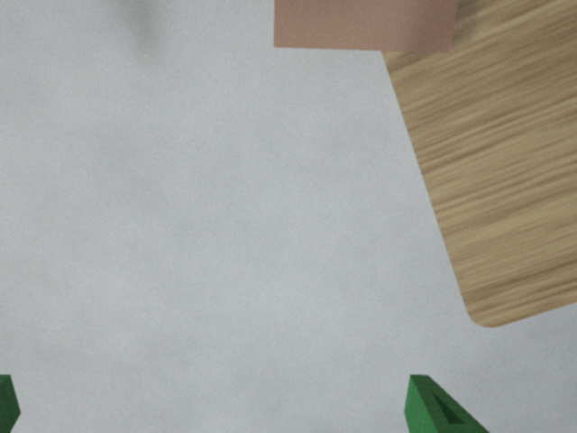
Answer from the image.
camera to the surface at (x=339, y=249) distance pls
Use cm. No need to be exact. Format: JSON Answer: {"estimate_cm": 19}
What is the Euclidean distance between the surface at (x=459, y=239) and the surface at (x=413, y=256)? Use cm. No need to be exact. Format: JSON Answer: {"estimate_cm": 2}
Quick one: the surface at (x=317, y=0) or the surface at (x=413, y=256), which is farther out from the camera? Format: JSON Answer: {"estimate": "surface at (x=413, y=256)"}
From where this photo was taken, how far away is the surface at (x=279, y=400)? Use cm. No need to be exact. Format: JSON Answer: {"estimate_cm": 22}
